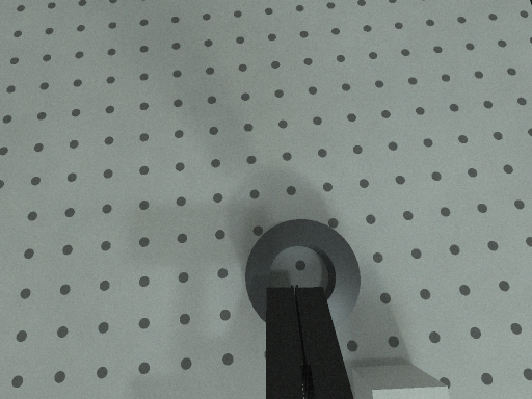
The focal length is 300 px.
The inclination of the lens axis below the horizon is 76 degrees.
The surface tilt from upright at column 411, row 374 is 0 degrees.
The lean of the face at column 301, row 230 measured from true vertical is 90 degrees.
